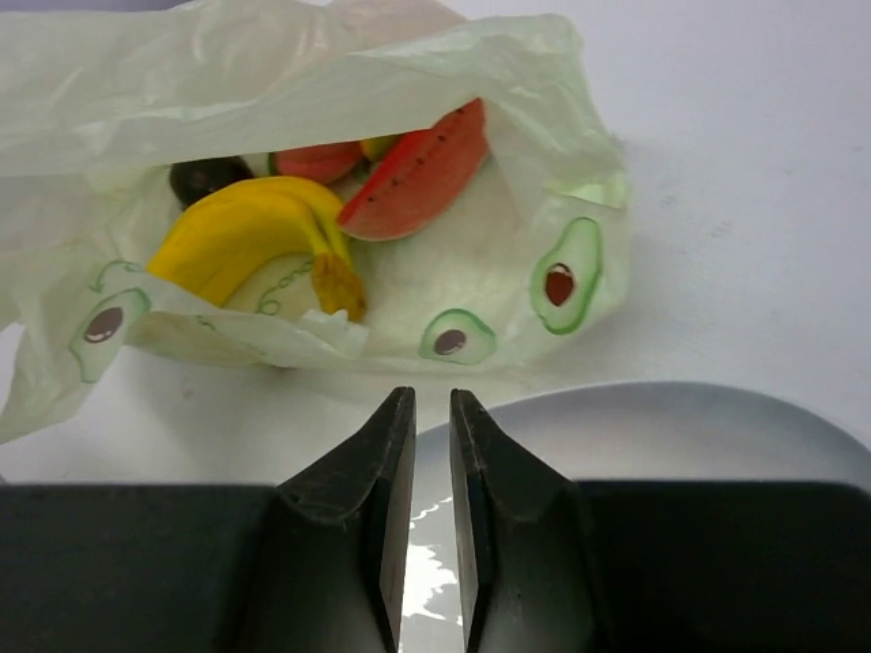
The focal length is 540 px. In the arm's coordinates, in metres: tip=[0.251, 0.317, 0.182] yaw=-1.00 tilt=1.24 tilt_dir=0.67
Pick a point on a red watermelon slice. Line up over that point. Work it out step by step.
Red watermelon slice: at (415, 170)
Spot straight below the gripper: (523, 469)
Gap right in the image ≈ -0.050 m
Gap up in the image ≈ 0.179 m
Image right, in the arm's axes = (cos(yaw), sin(yaw)) = (cos(-1.00), sin(-1.00)) = (0.540, -0.841)
Image up, in the arm's axes = (-sin(yaw), cos(yaw)) = (0.841, 0.540)
Move = gap right · image right + gap up · image up = -0.050 · (0.540, -0.841) + 0.179 · (0.841, 0.540) = (0.124, 0.139) m
Target = tip + move = (0.251, 0.317) + (0.124, 0.139) = (0.375, 0.456) m
Distance to move = √(0.124² + 0.139²) = 0.186 m
Lined up already (within 0.02 m)? 0.186 ≥ 0.02, so no
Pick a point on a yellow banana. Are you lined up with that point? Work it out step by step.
Yellow banana: at (251, 237)
Spot straight below the gripper: (523, 469)
Gap right in the image ≈ -0.171 m
Gap up in the image ≈ 0.155 m
Image right, in the arm's axes = (cos(yaw), sin(yaw)) = (cos(-1.00), sin(-1.00)) = (0.540, -0.841)
Image up, in the arm's axes = (-sin(yaw), cos(yaw)) = (0.841, 0.540)
Move = gap right · image right + gap up · image up = -0.171 · (0.540, -0.841) + 0.155 · (0.841, 0.540) = (0.038, 0.228) m
Target = tip + move = (0.251, 0.317) + (0.038, 0.228) = (0.289, 0.545) m
Distance to move = √(0.038² + 0.228²) = 0.231 m
Lined up (within 0.02 m)? 0.231 ≥ 0.02, so no
